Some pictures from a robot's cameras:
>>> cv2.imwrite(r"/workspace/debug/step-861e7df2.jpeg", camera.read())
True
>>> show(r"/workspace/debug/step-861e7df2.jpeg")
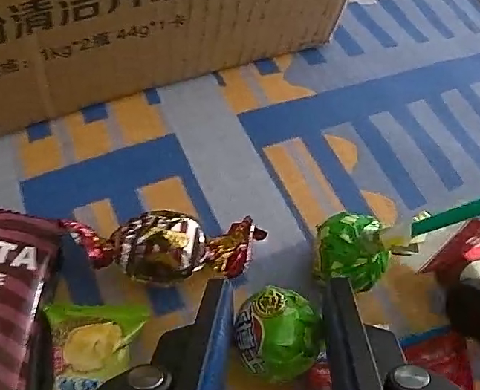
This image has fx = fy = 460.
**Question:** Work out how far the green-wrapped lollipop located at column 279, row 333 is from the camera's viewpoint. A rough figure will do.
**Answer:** It's about 0.11 meters away.

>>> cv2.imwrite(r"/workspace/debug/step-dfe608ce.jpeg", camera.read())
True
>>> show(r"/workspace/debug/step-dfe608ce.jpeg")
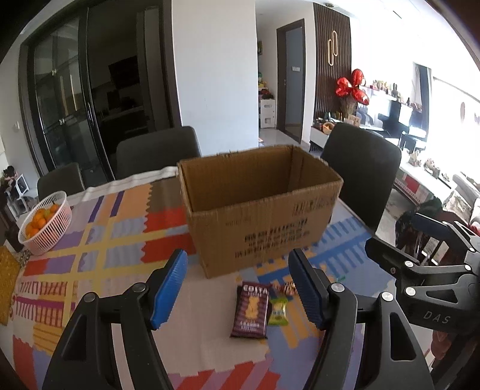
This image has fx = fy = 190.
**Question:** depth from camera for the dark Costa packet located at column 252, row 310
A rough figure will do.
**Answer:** 0.23 meters from the camera.

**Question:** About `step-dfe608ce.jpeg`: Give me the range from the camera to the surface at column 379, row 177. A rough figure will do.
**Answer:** Around 0.57 meters.

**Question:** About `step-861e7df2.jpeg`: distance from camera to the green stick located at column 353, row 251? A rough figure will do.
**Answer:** That's 0.13 meters.

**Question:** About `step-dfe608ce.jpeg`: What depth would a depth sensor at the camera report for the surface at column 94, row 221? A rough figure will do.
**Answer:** The surface at column 94, row 221 sits about 0.42 meters away.

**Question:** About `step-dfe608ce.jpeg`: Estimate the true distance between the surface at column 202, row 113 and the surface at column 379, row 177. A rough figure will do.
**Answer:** 1.19 meters or so.

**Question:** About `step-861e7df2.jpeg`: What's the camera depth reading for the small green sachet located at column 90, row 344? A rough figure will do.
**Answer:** Somewhere near 0.11 meters.

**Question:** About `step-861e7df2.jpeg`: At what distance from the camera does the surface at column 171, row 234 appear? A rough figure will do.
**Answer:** I'd say 0.13 meters.

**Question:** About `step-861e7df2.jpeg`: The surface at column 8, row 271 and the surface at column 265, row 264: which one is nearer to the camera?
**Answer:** I'd say the surface at column 8, row 271.

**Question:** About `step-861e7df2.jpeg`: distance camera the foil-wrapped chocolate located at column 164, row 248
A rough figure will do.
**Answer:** Approximately 0.13 meters.

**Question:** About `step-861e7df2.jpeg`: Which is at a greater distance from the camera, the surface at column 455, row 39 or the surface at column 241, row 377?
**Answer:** Looks like the surface at column 455, row 39.

